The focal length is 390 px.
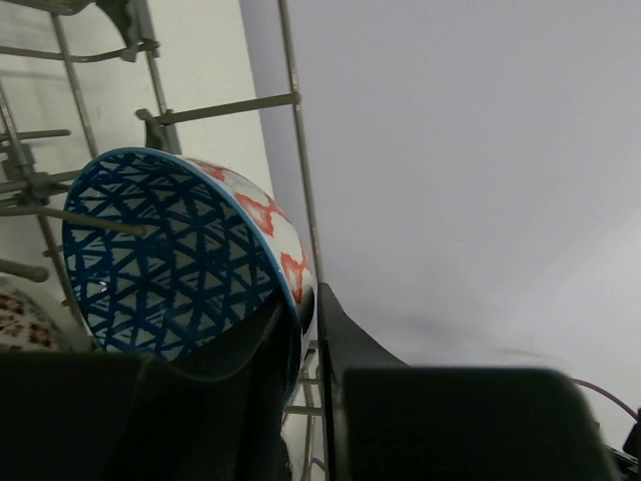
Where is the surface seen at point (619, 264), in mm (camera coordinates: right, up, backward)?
(413, -29, -532)

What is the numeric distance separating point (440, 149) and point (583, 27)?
214 millimetres

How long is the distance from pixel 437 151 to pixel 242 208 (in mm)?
495

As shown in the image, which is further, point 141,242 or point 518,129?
point 518,129

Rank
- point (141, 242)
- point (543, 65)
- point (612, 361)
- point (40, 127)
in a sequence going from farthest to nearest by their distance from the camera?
point (612, 361) → point (543, 65) → point (40, 127) → point (141, 242)

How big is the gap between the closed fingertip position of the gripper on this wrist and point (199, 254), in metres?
0.064

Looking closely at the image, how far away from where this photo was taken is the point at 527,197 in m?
0.543

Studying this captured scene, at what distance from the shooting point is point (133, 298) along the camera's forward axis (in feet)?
0.612

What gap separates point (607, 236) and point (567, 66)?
0.759 feet

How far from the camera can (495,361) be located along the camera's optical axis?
24.56 inches

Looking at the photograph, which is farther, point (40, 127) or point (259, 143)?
point (259, 143)

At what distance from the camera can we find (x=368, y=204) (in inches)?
23.62

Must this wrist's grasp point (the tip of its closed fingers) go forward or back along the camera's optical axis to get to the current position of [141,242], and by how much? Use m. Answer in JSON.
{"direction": "forward", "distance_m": 0.033}

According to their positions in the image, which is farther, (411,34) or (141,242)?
(411,34)

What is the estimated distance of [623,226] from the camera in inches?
20.37

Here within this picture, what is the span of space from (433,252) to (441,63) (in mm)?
265

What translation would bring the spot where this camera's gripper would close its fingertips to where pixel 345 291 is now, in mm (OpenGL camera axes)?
(49, -62, -500)

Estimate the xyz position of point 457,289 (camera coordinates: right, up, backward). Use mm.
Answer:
(214, -71, -605)

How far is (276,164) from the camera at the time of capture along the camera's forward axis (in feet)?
2.006

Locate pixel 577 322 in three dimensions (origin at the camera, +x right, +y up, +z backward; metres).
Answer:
(0.382, -0.117, -0.573)

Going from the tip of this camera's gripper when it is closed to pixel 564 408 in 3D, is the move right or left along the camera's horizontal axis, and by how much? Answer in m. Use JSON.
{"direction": "right", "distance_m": 0.026}

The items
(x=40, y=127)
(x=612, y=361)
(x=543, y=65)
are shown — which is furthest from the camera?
(x=612, y=361)

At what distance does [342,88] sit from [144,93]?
30.8 cm

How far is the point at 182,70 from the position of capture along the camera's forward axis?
38.0cm

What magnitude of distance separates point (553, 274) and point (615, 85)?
0.254 m

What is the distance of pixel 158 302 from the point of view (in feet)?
0.619

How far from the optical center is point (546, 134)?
0.514 meters
